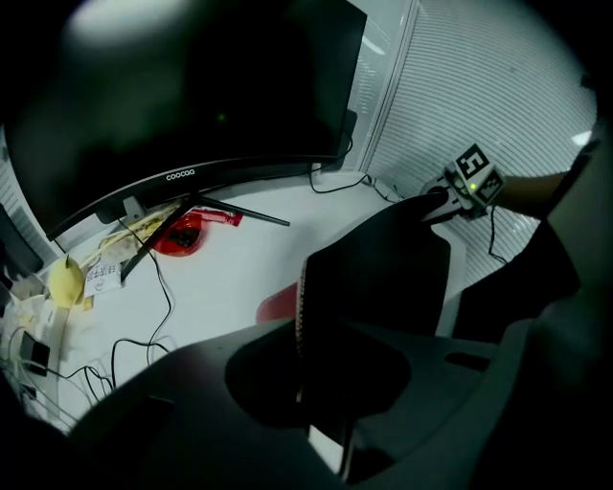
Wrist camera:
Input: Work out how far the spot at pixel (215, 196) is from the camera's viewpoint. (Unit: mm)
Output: 309 millimetres
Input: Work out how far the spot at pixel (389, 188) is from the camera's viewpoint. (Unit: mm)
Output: 616 millimetres
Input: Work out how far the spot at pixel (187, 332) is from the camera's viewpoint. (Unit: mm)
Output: 121 millimetres
